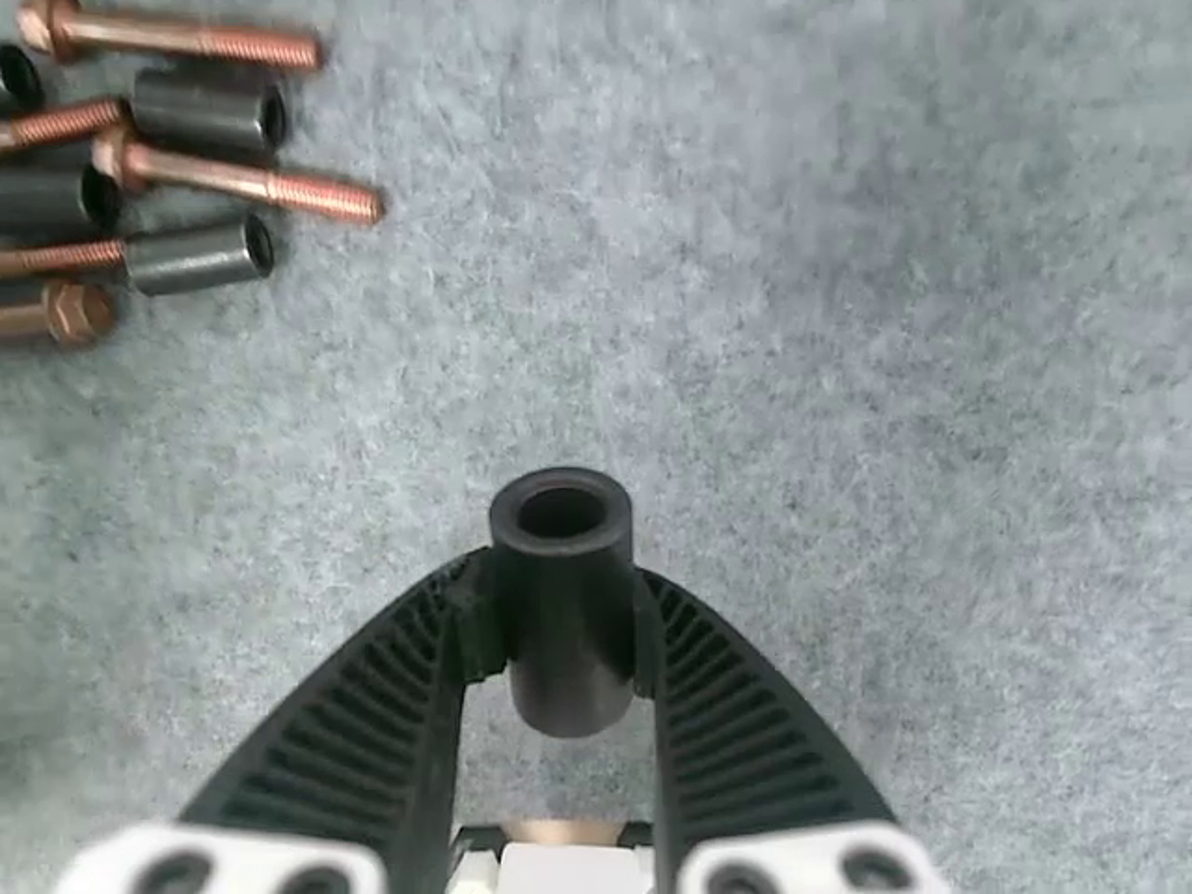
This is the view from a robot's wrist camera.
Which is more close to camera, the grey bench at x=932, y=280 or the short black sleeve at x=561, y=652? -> the short black sleeve
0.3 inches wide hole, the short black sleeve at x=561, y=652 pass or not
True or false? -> false
